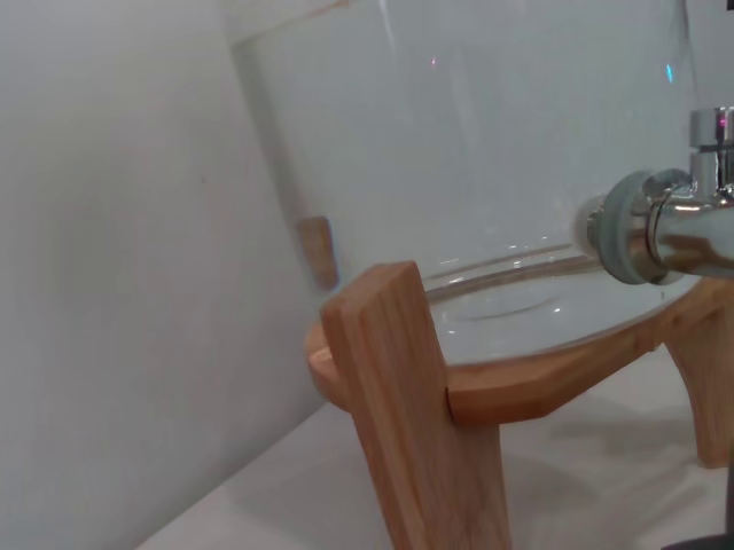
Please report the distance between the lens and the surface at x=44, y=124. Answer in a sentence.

The depth of the surface at x=44, y=124 is 12.9 inches.

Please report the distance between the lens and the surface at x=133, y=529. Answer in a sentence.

The depth of the surface at x=133, y=529 is 14.5 inches.

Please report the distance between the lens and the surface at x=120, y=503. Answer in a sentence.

The depth of the surface at x=120, y=503 is 14.3 inches.

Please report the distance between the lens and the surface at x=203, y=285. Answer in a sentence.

The depth of the surface at x=203, y=285 is 15.5 inches.

